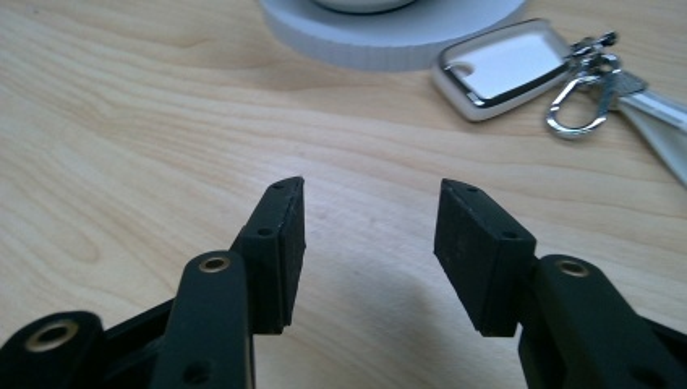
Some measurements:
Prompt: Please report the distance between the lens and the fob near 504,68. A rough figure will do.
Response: 0.16 metres

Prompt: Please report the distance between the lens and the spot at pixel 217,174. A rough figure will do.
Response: 0.16 metres

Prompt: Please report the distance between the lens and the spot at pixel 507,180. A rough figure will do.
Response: 0.14 metres

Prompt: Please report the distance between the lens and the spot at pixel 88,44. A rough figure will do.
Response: 0.22 metres

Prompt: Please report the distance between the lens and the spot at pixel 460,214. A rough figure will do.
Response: 0.09 metres

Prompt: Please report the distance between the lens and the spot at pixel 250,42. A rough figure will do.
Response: 0.21 metres

